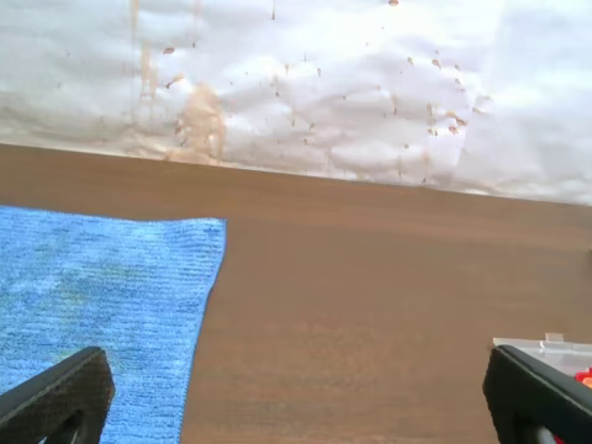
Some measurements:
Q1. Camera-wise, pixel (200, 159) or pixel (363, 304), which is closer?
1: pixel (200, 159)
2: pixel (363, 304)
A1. 2: pixel (363, 304)

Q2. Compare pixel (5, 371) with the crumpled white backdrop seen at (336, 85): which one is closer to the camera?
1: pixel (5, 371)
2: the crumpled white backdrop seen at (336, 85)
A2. 1: pixel (5, 371)

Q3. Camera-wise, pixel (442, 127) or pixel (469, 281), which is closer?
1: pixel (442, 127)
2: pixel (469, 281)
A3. 2: pixel (469, 281)

